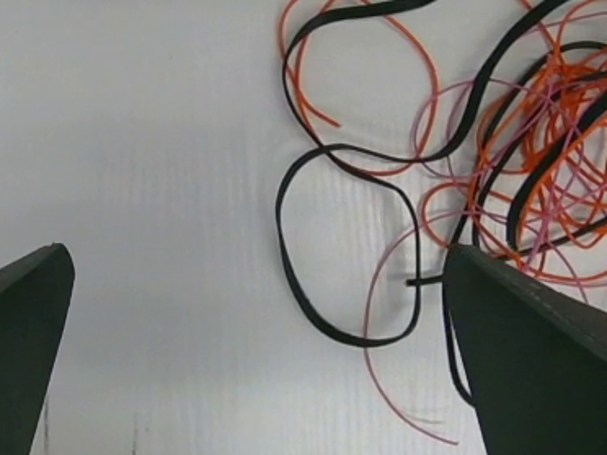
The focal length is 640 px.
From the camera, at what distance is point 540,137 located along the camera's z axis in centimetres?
29.4

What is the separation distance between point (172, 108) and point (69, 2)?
69 mm

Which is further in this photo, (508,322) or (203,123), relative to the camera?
(203,123)

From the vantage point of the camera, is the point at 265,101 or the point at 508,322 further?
the point at 265,101

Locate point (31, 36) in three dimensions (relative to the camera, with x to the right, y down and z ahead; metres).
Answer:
(-0.125, -0.088, 0.283)

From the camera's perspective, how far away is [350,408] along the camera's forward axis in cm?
29.7

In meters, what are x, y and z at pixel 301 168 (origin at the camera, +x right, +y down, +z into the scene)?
(-0.001, -0.027, 0.292)

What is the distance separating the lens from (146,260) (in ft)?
0.948

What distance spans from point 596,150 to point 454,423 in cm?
14.0

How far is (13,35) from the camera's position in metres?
0.282

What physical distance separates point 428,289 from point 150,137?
0.144 metres

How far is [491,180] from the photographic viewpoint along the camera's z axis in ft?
0.956

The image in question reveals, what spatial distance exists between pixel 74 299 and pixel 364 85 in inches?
6.47

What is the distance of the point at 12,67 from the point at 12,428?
0.216m

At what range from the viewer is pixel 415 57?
11.53 inches

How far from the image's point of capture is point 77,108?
28.5cm

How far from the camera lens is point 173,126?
0.288 meters

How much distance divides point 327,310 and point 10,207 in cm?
15.2

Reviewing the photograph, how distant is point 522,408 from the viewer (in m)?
0.112

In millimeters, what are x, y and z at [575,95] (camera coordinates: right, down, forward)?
(122, -60, 292)
